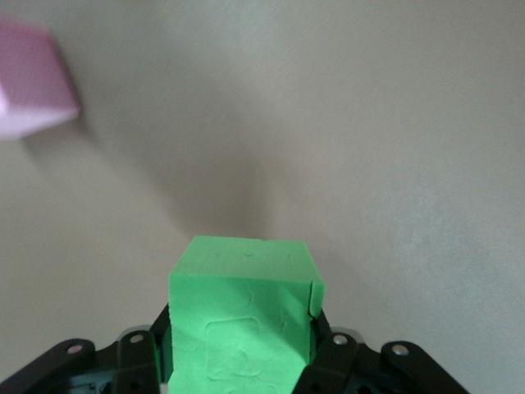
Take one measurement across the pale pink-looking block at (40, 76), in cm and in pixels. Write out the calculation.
Actual size: about 7.4 cm
Edges: (40, 29), (40, 130)
Size in the image = 130 - 29 = 101 px
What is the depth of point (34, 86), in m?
0.20
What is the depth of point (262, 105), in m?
0.22
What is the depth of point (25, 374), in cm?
9.3
